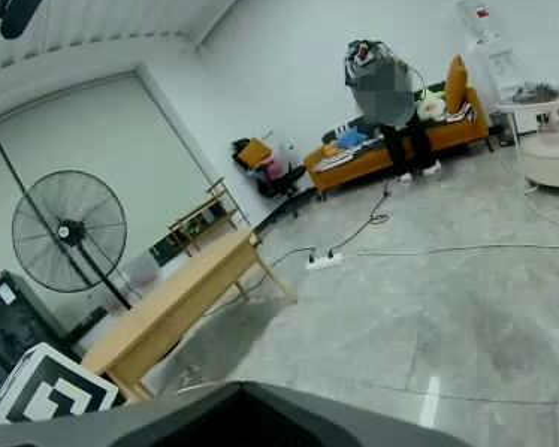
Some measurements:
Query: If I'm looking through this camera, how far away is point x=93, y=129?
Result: Approximately 1.788 metres.
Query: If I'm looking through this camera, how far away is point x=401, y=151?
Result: Approximately 1.838 metres.
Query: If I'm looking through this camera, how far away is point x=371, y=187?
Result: Approximately 2.196 metres.
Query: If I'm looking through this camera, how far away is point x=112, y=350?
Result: Approximately 0.531 metres.
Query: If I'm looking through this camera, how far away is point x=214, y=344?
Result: Approximately 1.080 metres.
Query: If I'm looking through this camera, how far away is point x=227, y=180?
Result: Approximately 2.633 metres.
